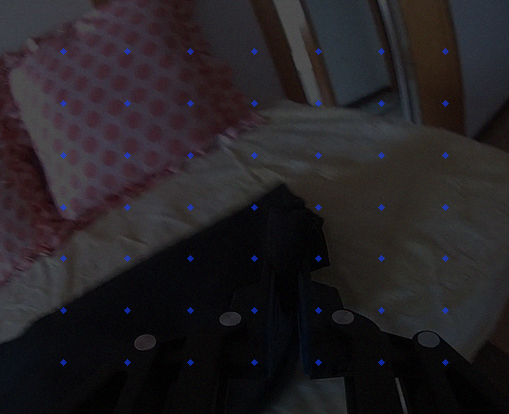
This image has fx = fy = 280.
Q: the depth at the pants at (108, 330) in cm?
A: 18.7
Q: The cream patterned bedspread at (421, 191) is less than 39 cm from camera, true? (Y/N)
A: Y
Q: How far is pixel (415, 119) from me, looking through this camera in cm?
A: 135.9
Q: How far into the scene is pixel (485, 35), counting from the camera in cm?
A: 107.4
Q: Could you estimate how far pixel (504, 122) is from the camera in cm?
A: 141.7
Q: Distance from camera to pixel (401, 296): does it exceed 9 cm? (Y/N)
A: Y
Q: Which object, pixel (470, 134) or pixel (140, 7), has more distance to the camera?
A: pixel (470, 134)
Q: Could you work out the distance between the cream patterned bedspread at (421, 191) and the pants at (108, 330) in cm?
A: 27.6
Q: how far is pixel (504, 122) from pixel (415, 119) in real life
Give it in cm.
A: 101.0
